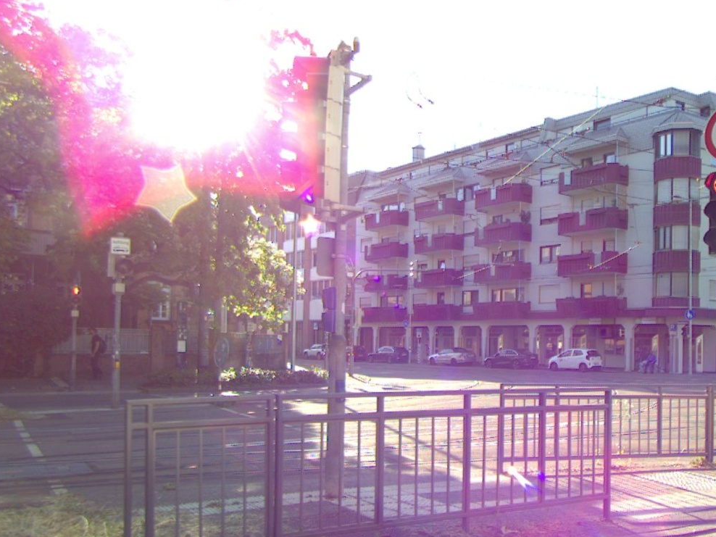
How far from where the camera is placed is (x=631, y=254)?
45.0 meters

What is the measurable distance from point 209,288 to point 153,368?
3.32 metres

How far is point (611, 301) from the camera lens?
44.6m

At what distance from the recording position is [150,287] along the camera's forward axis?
41769 mm

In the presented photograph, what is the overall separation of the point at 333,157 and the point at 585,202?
4541cm

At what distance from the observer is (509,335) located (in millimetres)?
59316

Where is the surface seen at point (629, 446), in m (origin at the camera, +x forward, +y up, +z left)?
(9.72, -2.42, -3.87)

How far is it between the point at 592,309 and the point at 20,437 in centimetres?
4181

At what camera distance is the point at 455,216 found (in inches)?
2329

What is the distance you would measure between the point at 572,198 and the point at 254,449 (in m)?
43.5

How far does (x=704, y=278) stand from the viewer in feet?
144

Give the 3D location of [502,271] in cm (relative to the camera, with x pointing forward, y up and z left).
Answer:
(5204, -21, -1070)

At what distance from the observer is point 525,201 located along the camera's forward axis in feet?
173

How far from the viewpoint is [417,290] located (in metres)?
62.6

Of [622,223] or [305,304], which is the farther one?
[305,304]

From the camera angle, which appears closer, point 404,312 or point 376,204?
point 404,312

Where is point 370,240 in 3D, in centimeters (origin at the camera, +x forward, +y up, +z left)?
(6552, 240, -128)

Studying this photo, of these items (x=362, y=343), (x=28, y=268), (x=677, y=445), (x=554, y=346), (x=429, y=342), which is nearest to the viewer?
(x=677, y=445)

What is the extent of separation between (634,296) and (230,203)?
3091 cm

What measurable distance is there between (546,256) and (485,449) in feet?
141

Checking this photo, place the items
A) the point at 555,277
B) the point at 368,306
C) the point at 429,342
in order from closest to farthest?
the point at 555,277
the point at 429,342
the point at 368,306

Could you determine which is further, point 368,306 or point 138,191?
point 368,306

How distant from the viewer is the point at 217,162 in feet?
78.2
